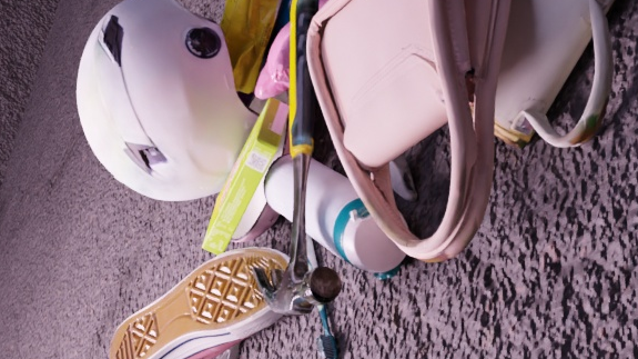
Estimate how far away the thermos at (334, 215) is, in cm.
94.9
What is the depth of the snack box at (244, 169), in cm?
107.1
